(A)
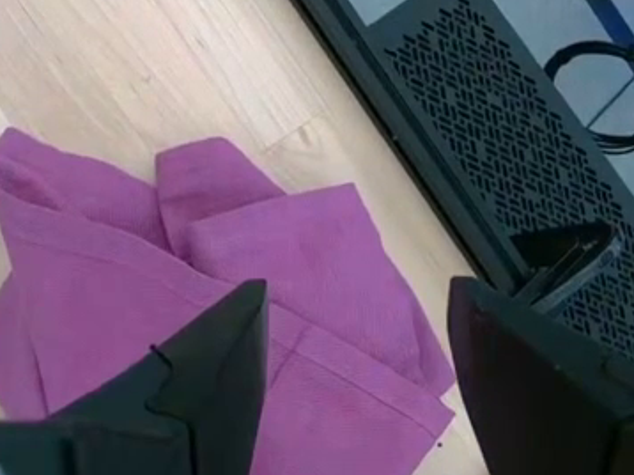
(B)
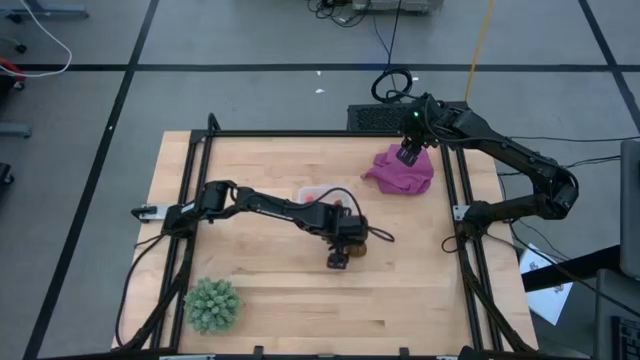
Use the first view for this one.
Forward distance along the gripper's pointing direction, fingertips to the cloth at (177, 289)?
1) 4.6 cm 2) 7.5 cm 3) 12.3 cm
3) 12.3 cm
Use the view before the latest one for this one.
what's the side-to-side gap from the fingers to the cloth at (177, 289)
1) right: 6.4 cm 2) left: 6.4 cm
2) left: 6.4 cm
